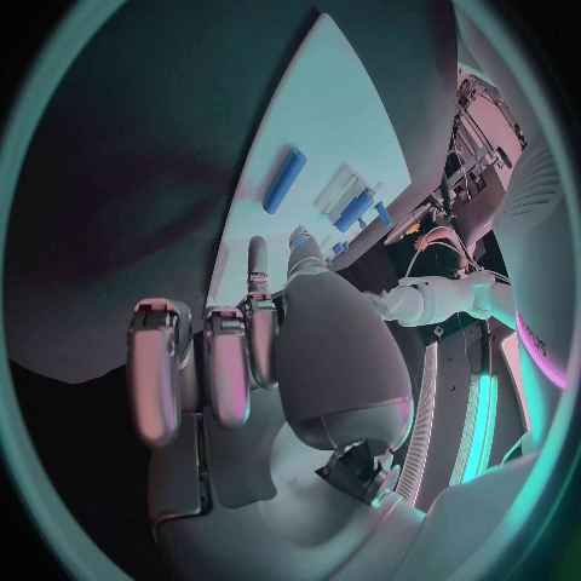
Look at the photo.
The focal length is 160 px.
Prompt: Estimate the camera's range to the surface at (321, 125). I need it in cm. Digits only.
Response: 10

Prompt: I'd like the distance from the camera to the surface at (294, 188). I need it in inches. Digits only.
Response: 6

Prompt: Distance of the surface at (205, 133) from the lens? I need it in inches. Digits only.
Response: 3

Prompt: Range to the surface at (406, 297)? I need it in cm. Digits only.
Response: 35

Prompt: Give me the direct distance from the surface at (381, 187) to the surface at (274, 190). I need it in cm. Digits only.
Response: 21

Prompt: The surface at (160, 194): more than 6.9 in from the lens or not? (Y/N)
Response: N

